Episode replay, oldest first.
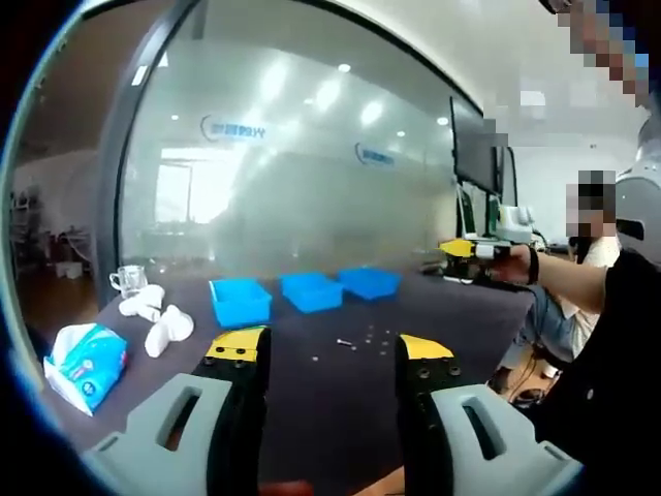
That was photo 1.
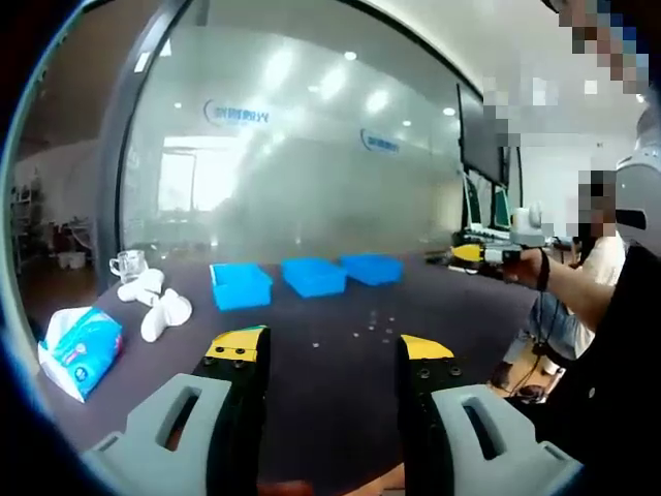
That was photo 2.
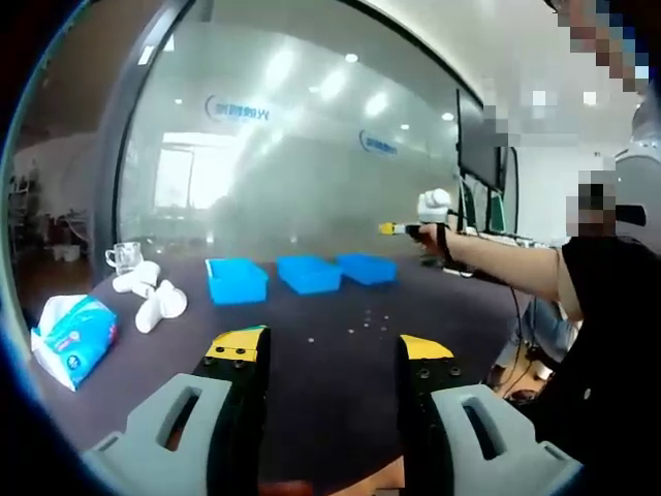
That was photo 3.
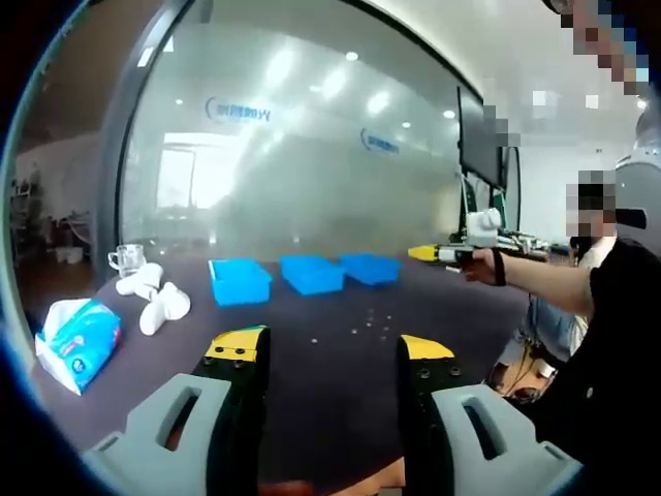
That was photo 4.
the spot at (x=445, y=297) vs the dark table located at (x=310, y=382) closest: The dark table located at (x=310, y=382).
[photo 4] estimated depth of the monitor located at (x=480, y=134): 784 mm.
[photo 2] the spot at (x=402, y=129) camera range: 983 mm.
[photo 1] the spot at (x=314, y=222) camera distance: 836 mm.
